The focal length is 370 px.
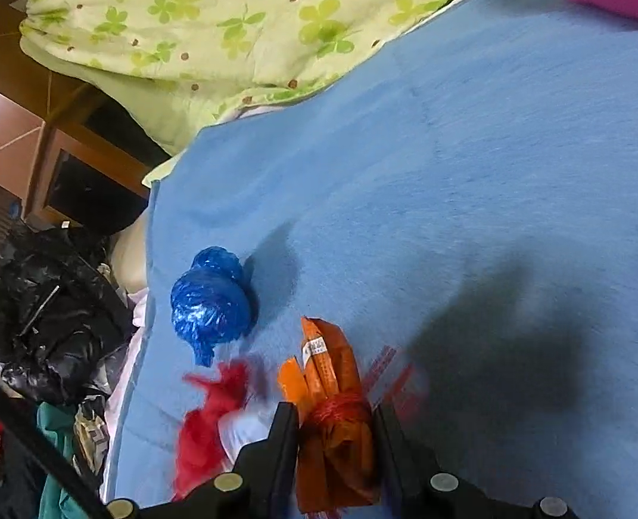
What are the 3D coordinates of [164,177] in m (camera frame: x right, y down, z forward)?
(-0.301, -0.168, 0.661)

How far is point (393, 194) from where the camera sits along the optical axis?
0.781 ft

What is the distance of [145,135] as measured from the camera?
93.4 cm

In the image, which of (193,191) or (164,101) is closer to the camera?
(193,191)

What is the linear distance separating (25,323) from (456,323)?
35.61 inches

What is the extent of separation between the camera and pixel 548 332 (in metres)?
0.118

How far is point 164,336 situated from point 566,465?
18.94 inches

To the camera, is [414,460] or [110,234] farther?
[110,234]

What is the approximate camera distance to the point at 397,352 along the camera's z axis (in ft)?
0.556

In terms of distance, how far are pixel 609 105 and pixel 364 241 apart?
17.7 cm

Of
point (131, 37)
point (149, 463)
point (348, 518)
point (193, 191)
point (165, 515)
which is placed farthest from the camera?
point (131, 37)

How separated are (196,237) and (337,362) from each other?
42.3cm

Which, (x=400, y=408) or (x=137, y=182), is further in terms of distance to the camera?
(x=137, y=182)

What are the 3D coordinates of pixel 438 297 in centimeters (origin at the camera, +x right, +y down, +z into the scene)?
(5.7, 1.7, 16.7)

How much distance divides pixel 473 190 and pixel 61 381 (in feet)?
2.455

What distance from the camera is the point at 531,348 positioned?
120mm

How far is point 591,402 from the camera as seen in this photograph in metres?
0.092

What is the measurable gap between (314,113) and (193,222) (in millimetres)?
230

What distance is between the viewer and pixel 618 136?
0.420ft

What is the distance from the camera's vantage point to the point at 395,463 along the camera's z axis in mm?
82

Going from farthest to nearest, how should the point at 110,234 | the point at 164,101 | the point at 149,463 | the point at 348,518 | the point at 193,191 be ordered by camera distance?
the point at 110,234 → the point at 164,101 → the point at 193,191 → the point at 149,463 → the point at 348,518

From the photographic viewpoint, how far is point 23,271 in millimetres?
755

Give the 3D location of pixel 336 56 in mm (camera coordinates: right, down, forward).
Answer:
(26, -353, 563)
